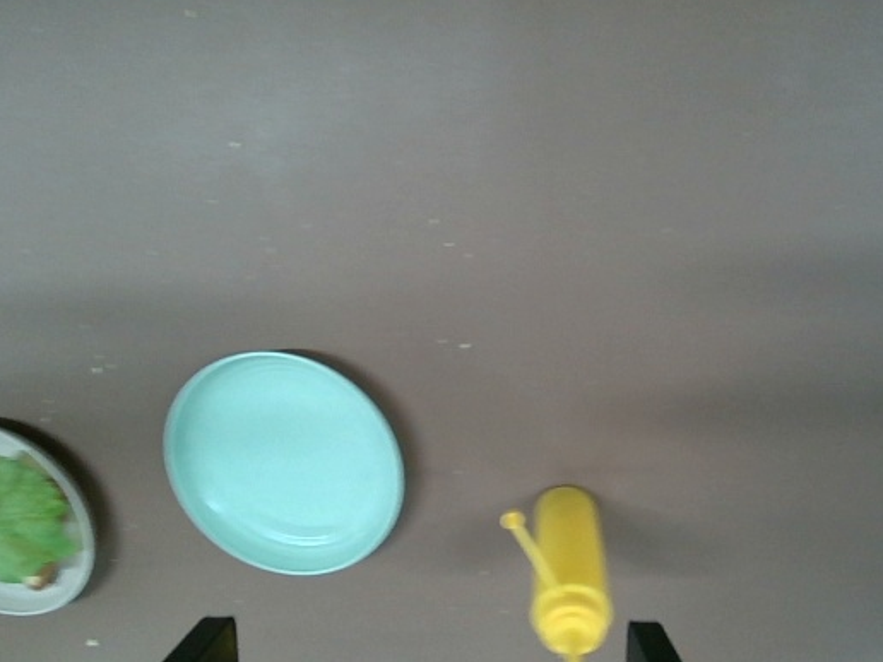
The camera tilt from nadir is 17°.
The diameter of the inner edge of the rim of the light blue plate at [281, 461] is 7.5 in.
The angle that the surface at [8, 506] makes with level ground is 1°.
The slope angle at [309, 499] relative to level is 2°.
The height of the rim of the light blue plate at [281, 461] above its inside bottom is 0.8 in.
